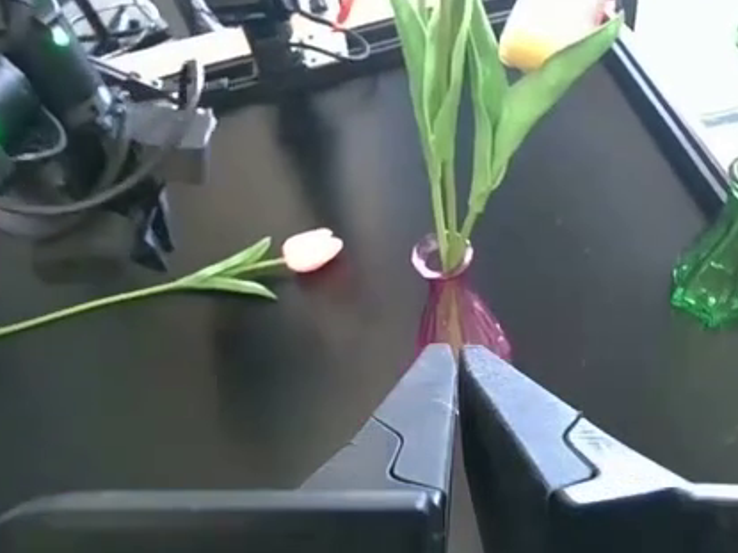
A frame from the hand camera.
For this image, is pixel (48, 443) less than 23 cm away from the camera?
Nope.
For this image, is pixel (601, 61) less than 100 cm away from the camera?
Yep.
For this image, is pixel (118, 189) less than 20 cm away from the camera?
Nope.
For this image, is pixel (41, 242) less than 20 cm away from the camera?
Nope.
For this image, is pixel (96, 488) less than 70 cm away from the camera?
Yep.
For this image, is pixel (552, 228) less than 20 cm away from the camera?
Nope.
